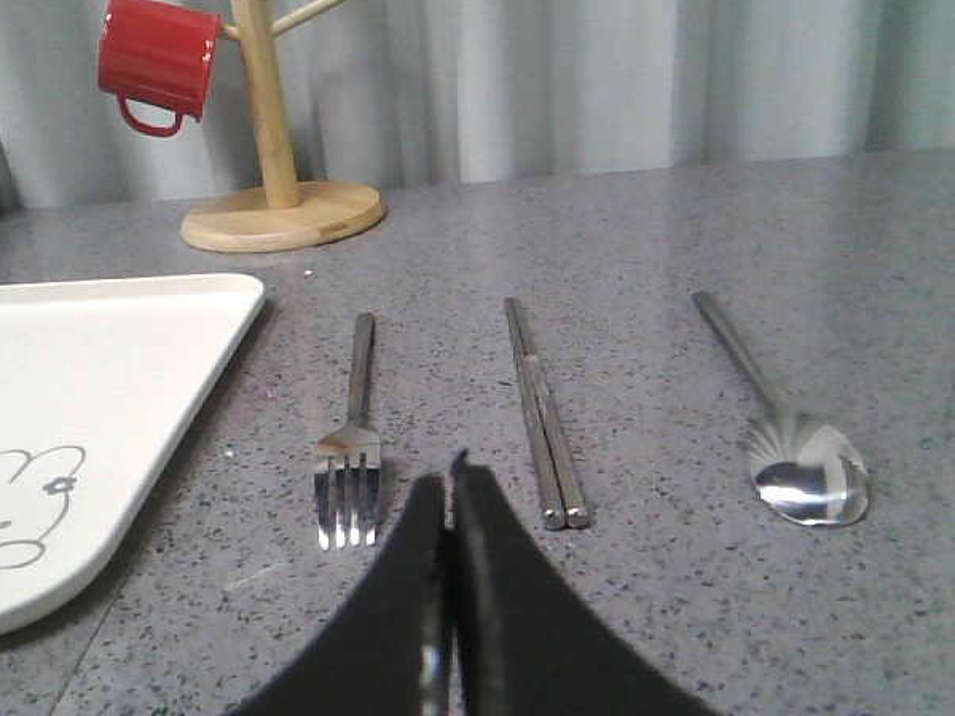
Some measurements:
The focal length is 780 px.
The along-axis distance from the fingertips to the fork works out to 133 millimeters.
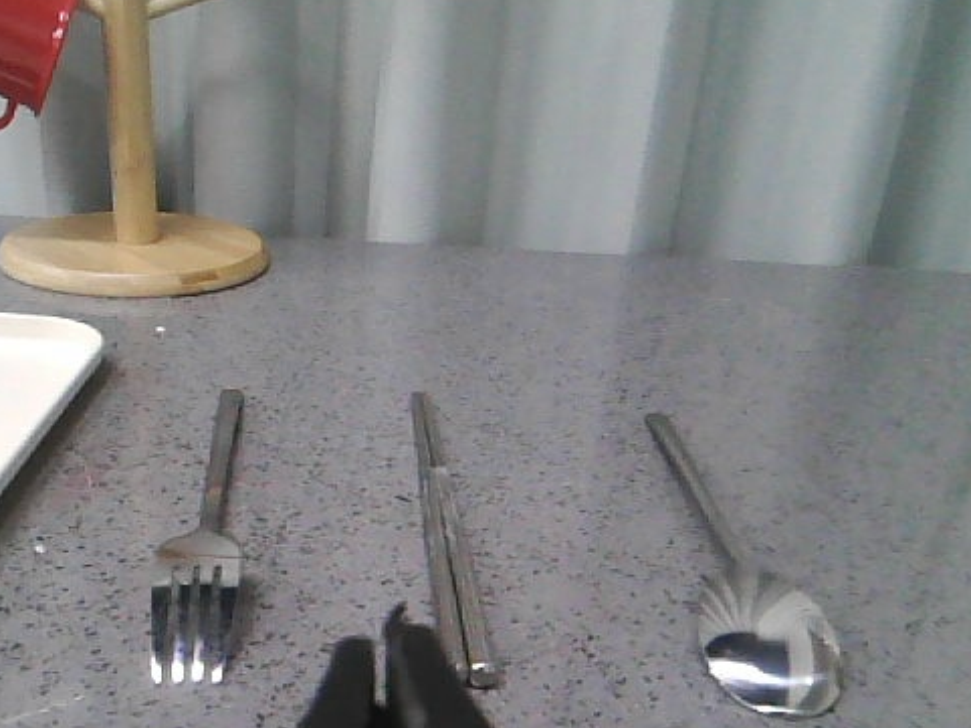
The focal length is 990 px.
The along-axis distance from the fingertips to the spoon works out to 134 millimeters.
